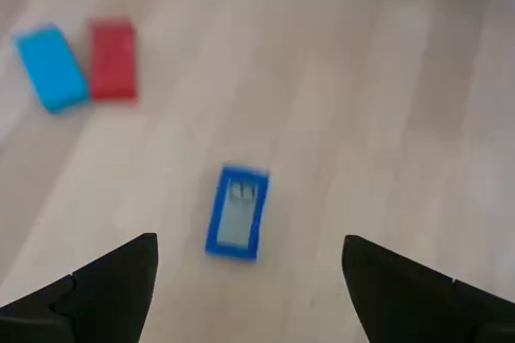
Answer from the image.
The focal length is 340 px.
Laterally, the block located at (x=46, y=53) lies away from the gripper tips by 140 mm to the left.
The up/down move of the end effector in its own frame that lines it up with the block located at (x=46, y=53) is 64 mm up.
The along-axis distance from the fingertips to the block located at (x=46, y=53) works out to 180 mm.
